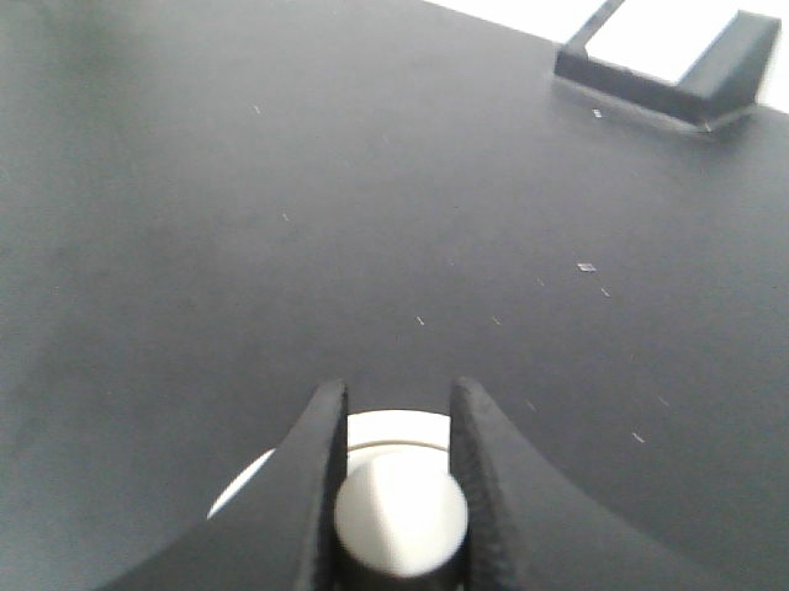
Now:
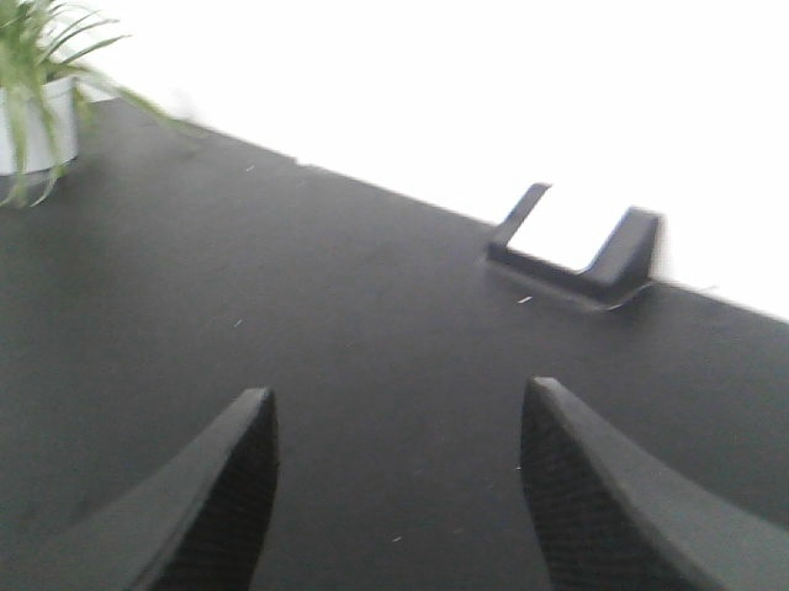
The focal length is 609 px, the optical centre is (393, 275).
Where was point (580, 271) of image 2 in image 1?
[671, 83]
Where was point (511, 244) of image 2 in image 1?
[587, 50]
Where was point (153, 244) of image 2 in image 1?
[171, 34]
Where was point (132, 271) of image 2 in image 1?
[144, 56]
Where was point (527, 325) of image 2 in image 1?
[597, 138]
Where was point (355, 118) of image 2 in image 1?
out of view
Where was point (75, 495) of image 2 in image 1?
[46, 245]
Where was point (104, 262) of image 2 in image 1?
[115, 46]
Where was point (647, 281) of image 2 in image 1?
[749, 108]
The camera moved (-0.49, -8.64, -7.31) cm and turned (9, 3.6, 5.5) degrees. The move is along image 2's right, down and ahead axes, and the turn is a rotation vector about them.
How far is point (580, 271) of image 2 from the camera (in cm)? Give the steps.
In image 1: (671, 83)
Lens distortion: small
With the camera's turn undone = (671, 83) rotated by (-9, -3.6, -5.5) degrees = (603, 165)
Parallax in y = 165 - 271 = -106 px
Pixels from centre = 165 - 275 = -110 px
Depth = (focal length × move down - pixels from centre × move ahead) / parallax = (609 × (-8.64) - (-110) × (-7.31)) / (-106) = (-5261.76 - 804.1) / (-106) = -6065.86 / (-106) = 57.2 cm
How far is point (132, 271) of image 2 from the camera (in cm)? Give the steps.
In image 1: (144, 56)
Lens distortion: small
With the camera's turn undone = (144, 56) rotated by (-9, -3.6, -5.5) degrees = (94, 180)
Parallax in y = 180 - 271 = -91 px
Pixels from centre = 180 - 275 = -95 px
Depth = (focal length × move down - pixels from centre × move ahead) / parallax = (609 × (-8.64) - (-95) × (-7.31)) / (-91) = (-5261.76 - 694.45) / (-91) = -5956.21 / (-91) = 65.5 cm
